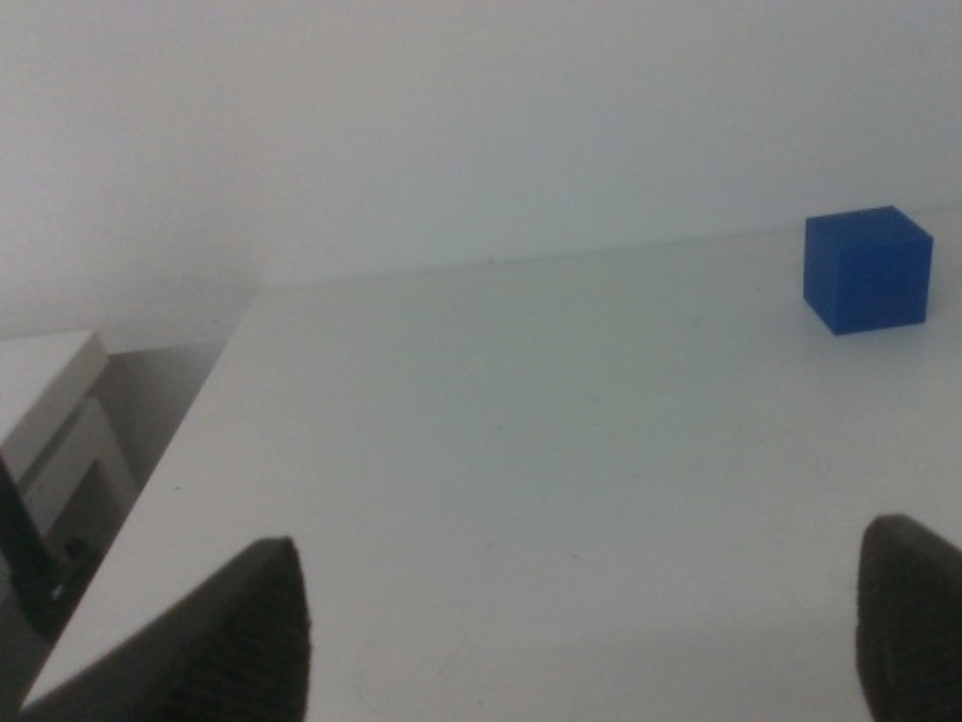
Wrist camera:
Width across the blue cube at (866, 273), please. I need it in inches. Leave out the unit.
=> 2.8
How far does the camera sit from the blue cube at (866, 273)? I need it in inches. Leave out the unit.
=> 19.2
